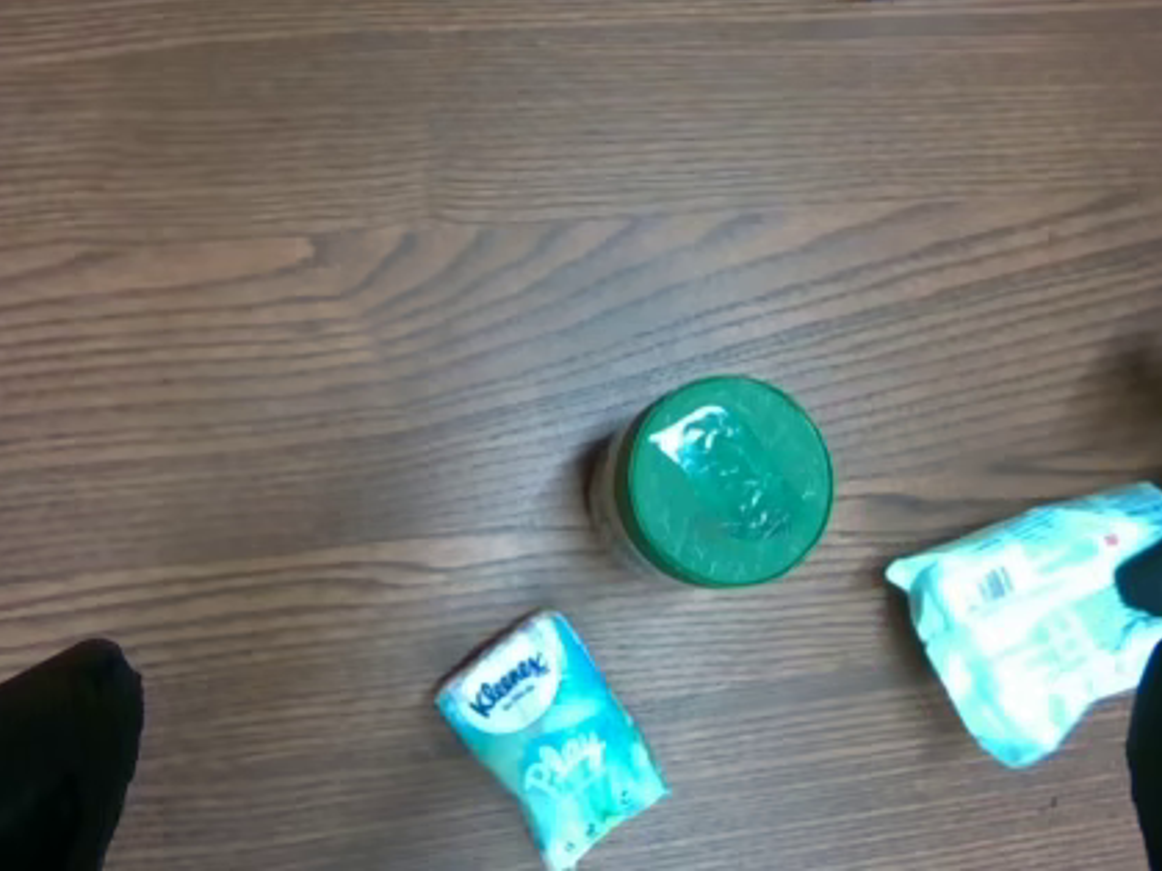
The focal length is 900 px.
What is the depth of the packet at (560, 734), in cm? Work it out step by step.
Physical size ≈ 4.6 cm
Endpoints: (499, 777), (615, 697)
Size in the image = √((615 - 499)² + (777 - 697)²) = 141 px
Depth = focal length · physical size / size in the image = 900 · 4.6 / 141 = 29.4 cm
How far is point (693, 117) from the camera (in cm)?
39.1
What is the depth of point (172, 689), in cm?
31.6
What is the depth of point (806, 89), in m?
0.402
